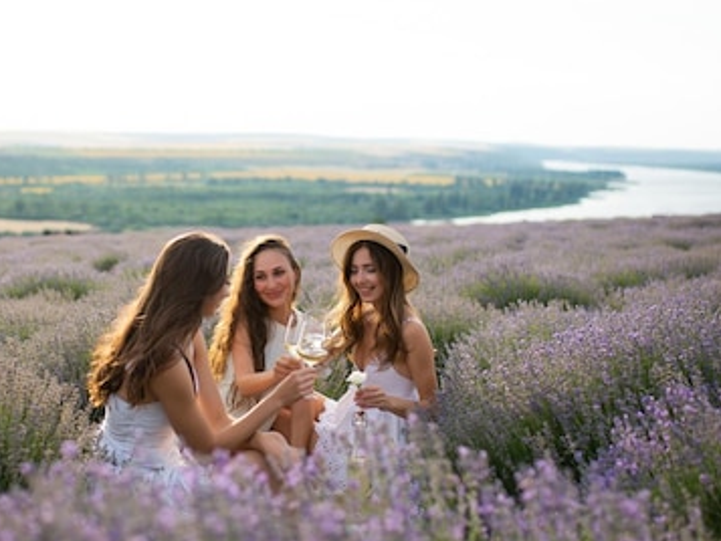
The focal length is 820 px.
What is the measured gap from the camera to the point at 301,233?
16007mm

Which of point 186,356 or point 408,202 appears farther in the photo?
point 408,202

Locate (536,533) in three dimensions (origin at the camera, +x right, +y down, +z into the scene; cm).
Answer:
(35, 53, 171)

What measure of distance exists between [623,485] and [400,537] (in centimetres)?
120

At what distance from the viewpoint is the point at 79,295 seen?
787cm

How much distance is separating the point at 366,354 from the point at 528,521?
2.55 metres

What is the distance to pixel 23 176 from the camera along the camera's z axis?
244ft

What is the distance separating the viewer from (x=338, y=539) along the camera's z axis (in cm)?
139

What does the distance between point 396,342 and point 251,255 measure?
86 centimetres

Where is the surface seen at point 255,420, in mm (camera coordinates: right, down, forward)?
(-420, 599, 3252)

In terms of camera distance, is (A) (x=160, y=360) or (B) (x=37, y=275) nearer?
(A) (x=160, y=360)

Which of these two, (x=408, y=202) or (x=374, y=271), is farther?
(x=408, y=202)

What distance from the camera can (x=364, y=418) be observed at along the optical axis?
3.84 meters

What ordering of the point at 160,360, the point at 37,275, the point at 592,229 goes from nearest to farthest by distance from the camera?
the point at 160,360
the point at 37,275
the point at 592,229

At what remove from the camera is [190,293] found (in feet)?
10.5

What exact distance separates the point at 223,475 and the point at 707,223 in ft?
52.9

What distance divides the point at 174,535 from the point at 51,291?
5.98m

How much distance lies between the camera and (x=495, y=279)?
23.6 ft

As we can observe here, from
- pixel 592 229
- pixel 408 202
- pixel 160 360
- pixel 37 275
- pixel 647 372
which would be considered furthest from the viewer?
pixel 408 202

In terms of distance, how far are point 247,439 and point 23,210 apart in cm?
4736

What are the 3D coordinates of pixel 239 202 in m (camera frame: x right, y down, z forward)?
(-9.76, -5.42, 65.46)

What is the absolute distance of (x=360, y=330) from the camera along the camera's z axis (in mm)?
4371

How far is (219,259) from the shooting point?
10.9 feet
